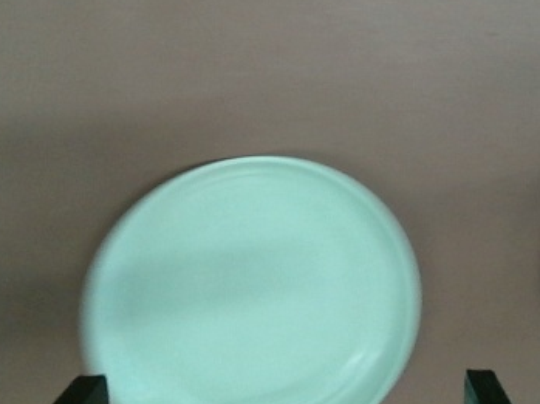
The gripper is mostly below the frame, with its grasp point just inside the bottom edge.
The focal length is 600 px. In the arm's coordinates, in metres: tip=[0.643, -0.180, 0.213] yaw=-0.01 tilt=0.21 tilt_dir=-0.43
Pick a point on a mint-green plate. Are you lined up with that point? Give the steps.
Mint-green plate: pixel (249, 310)
Spot straight below the gripper: (246, 204)
Error right in the image ~ -0.001 m
Error up in the image ~ -0.070 m
Image right, in the arm's axes = (cos(yaw), sin(yaw)) = (cos(-0.01), sin(-0.01)) = (1.000, -0.010)
Image up, in the arm's axes = (-sin(yaw), cos(yaw)) = (0.010, 1.000)
Move = error right * image right + error up * image up = -0.001 * (1.000, -0.010) + (-0.070) * (0.010, 1.000) = (-0.002, -0.070) m
Target = tip + move = (0.643, -0.180) + (-0.002, -0.070) = (0.641, -0.250) m
Distance to move = sqrt((-0.002)**2 + (-0.070)**2) = 0.070 m
Lined up (within 0.02 m)? 0.070 >= 0.02, so no
